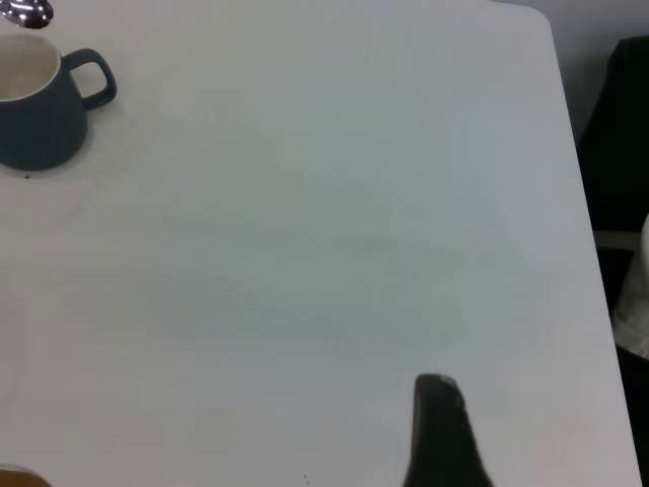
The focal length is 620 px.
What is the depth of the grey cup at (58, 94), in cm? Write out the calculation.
Real size ≈ 9.8 cm
Endpoints: (58, 52), (58, 164)
Size in pixels = 164 - 52 = 112 px
Distance = focal length · real size / size in pixels = 620 · 9.8 / 112 = 54.2 cm
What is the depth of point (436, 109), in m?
0.622
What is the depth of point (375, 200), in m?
0.559
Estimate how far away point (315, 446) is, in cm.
44.5
